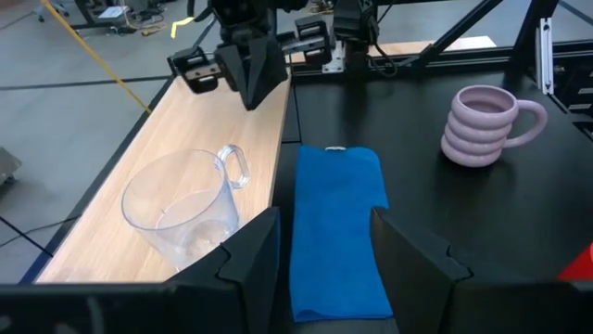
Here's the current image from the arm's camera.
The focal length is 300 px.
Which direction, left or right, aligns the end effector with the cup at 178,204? left
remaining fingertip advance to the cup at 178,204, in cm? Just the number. 11.0
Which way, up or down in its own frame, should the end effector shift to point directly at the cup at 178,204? down
